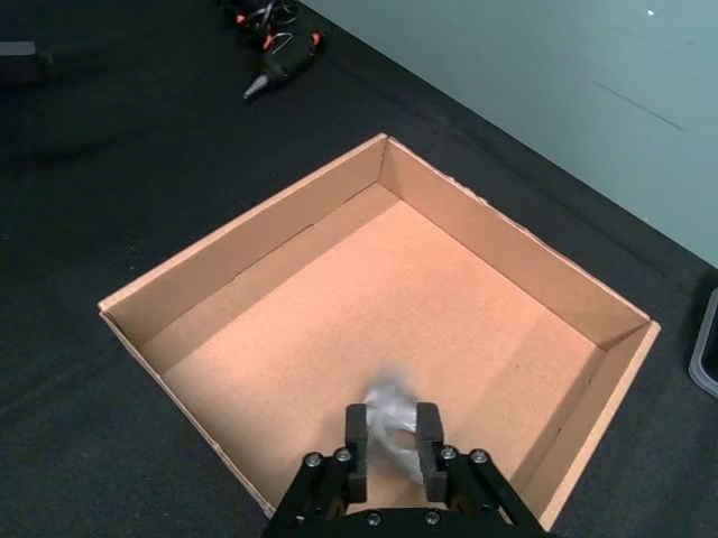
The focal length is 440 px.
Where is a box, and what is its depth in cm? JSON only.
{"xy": [375, 266], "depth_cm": 27.8}
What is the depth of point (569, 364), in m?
0.26
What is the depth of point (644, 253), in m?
0.32
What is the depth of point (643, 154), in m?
0.56
